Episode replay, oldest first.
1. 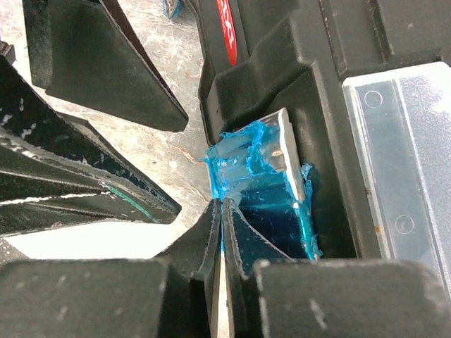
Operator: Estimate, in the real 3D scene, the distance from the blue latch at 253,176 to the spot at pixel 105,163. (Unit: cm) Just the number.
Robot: 5.9
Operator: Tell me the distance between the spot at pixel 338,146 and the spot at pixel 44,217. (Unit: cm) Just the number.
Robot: 11.3
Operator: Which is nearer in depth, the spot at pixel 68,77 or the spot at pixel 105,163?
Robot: spot at pixel 105,163
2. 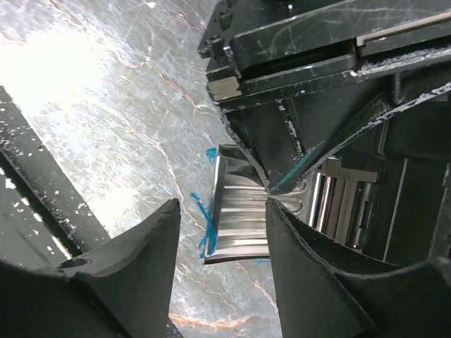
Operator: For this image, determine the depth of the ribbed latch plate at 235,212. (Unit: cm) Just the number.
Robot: 16.8
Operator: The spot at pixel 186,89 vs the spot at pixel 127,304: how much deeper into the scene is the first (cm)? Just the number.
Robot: 17.7
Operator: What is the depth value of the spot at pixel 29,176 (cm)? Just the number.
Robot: 23.5
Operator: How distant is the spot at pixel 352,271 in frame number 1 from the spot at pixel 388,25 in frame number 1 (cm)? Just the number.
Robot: 10.2
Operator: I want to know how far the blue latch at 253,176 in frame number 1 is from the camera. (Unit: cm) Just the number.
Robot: 12.9
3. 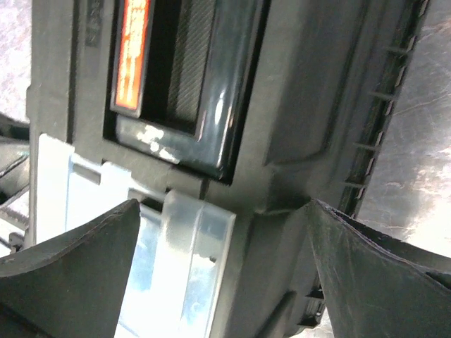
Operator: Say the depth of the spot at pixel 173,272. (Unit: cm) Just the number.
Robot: 14.9
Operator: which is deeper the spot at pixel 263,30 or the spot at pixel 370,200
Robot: spot at pixel 370,200
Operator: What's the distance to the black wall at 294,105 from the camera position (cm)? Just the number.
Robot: 12.1
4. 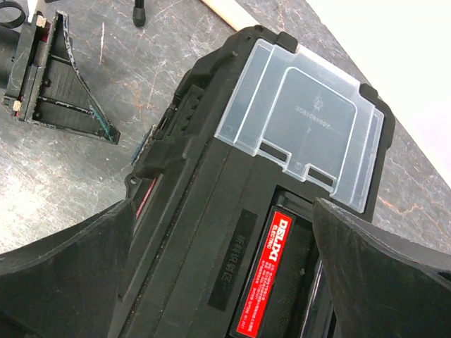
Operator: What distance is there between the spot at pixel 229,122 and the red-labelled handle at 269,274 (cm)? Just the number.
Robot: 11.5
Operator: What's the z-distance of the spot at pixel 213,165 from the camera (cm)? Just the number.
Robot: 21.8
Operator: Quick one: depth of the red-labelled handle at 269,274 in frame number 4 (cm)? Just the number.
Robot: 21.3
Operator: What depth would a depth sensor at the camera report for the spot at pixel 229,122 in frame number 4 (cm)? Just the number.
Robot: 23.2
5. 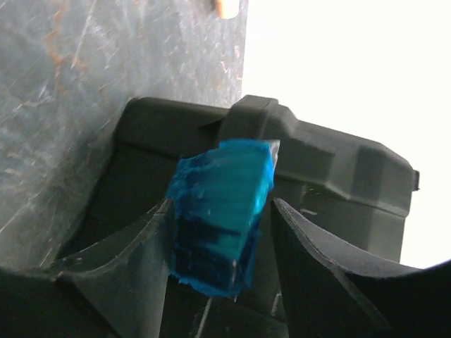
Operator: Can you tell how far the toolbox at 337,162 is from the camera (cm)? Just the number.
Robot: 17.7
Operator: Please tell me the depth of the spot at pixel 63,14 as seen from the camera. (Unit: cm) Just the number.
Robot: 15.7
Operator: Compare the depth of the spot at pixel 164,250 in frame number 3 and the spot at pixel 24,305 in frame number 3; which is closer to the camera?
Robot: spot at pixel 24,305 in frame number 3
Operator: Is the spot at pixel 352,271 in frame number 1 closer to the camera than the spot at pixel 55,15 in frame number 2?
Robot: Yes.
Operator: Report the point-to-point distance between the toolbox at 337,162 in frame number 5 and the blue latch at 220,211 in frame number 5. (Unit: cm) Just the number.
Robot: 8.6
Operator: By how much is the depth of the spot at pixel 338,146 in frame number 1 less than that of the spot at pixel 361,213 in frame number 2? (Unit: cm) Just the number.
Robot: 7.0
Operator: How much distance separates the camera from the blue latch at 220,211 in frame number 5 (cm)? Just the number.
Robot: 12.8
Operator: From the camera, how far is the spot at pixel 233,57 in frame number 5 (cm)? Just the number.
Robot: 47.5
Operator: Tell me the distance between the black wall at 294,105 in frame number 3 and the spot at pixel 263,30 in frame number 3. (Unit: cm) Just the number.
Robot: 3.1
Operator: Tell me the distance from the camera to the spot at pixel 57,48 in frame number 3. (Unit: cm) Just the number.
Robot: 16.7
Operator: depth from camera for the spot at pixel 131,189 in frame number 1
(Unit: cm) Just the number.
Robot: 11.4
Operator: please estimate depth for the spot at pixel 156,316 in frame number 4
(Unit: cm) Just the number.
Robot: 18.1
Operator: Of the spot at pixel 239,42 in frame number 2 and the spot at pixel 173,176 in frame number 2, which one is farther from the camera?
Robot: spot at pixel 173,176 in frame number 2
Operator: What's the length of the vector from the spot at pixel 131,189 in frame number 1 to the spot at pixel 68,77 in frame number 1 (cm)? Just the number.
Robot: 6.4
